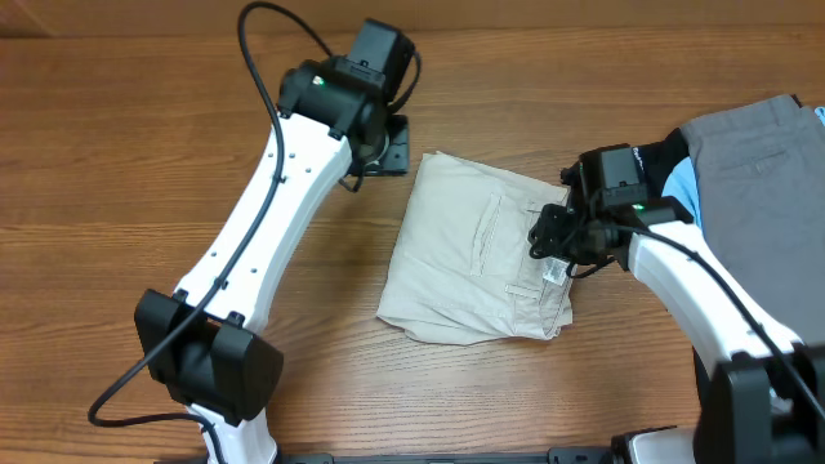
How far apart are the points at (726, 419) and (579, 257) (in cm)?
35.7
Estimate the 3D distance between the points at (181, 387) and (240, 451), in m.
0.138
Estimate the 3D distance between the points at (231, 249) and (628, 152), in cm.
45.2
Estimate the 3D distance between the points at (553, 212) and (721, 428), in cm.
37.3
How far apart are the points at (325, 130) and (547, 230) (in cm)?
38.7
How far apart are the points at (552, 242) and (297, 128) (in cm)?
41.1
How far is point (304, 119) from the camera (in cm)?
48.7
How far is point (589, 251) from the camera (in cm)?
73.2
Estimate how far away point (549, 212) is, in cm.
77.3
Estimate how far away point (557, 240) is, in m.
0.773
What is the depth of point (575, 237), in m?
0.739
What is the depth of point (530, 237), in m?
0.863
